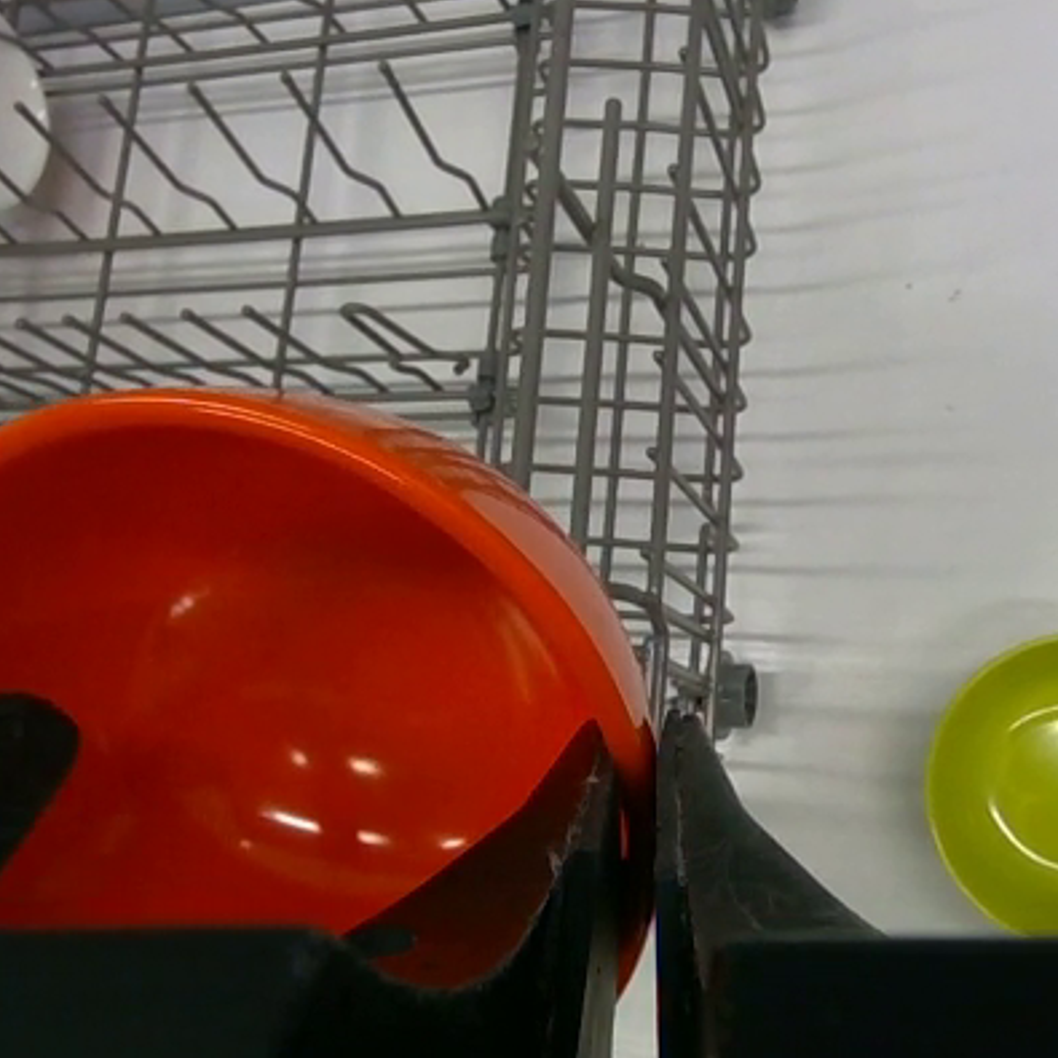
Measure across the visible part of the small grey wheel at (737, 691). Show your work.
Physical size ≈ 2.5 cm
Endpoints: (734, 728), (740, 664)
Size in the image = √((740 − 734)² + (728 − 664)²) = 64 px
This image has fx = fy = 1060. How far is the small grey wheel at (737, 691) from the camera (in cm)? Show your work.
Depth = focal length × physical size / size in the image = 1060 × 2.5 / 64 = 41.4 cm
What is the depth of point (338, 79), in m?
0.531
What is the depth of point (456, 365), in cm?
48.1
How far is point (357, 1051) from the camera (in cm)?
3.6
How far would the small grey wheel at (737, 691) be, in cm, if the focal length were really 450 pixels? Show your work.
Depth = focal length × physical size / size in the image = 450 × 2.5 / 64 = 17.6 cm
